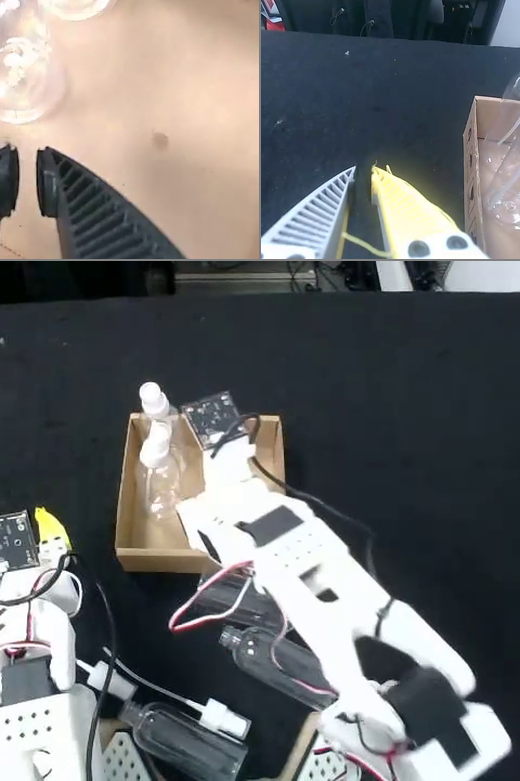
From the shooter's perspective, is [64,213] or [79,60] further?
[79,60]

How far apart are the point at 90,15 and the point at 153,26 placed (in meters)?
0.028

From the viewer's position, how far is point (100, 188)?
11.2 cm

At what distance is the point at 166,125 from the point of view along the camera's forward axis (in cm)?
19.0

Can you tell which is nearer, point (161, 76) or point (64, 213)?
point (64, 213)

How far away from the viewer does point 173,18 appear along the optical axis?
19.6 centimetres

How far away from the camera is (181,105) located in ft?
0.628

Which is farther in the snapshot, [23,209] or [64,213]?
[23,209]

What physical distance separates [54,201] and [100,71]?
0.088 metres

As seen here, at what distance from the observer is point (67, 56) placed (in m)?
0.192

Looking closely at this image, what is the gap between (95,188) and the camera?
11.2 centimetres

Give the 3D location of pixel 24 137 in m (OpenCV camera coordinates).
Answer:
(-0.044, 0.004, 0.186)

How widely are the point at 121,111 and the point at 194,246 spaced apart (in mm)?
61

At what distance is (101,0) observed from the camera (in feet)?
0.630

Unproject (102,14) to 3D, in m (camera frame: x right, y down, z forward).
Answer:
(-0.012, -0.051, 0.194)

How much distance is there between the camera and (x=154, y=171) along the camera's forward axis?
18.8 cm

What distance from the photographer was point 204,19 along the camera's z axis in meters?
0.196

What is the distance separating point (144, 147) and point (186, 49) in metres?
0.046

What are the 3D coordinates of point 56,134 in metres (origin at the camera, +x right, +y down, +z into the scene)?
(-0.031, 0.002, 0.187)

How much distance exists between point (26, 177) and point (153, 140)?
0.182 ft

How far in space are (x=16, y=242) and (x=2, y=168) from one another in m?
0.071
